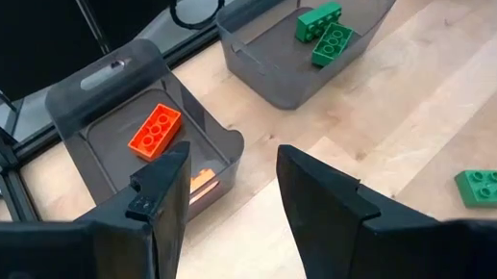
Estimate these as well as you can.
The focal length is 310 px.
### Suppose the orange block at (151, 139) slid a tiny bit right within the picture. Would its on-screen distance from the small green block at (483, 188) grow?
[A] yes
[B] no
[B] no

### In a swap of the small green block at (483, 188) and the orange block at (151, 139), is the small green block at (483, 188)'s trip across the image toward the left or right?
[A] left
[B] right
[A] left

